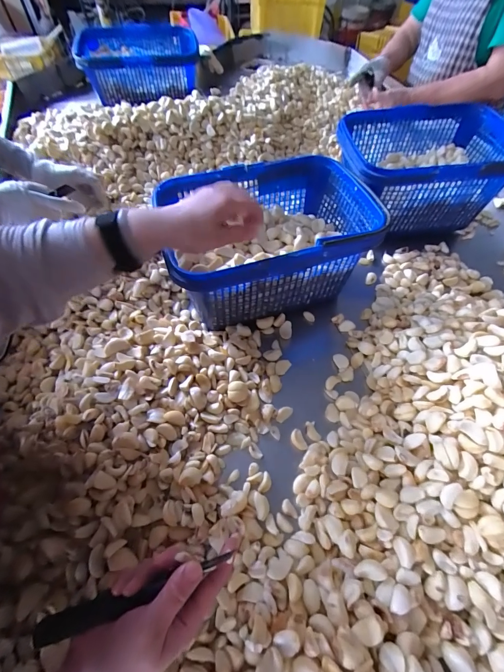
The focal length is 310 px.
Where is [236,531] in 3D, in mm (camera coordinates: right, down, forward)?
(-19, 236, 378)

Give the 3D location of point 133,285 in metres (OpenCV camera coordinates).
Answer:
(-0.213, -0.091, 0.562)

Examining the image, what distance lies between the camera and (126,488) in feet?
1.30

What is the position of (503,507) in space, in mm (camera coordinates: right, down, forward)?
(275, 188, 341)

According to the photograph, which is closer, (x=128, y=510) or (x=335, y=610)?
(x=335, y=610)

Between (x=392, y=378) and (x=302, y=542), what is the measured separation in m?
0.26

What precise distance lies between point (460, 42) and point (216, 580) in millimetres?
1264

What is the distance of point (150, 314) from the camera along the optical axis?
554 mm

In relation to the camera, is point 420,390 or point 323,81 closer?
point 420,390

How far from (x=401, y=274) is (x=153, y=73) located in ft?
2.78

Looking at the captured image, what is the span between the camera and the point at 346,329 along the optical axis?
1.814 ft

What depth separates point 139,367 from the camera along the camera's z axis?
0.48m

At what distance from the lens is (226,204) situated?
35.5cm

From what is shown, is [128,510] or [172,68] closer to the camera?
[128,510]

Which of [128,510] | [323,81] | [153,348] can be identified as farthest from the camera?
[323,81]

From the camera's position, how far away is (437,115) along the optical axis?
2.248ft

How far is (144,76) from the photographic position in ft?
2.77

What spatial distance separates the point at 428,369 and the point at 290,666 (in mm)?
372

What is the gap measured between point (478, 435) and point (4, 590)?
0.57 metres

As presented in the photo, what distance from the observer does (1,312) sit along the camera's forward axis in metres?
0.34

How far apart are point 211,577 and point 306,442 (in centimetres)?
20.6

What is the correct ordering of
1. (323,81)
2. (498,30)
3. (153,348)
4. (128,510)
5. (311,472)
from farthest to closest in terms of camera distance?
(323,81), (498,30), (153,348), (311,472), (128,510)

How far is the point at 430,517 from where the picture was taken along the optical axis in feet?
1.15
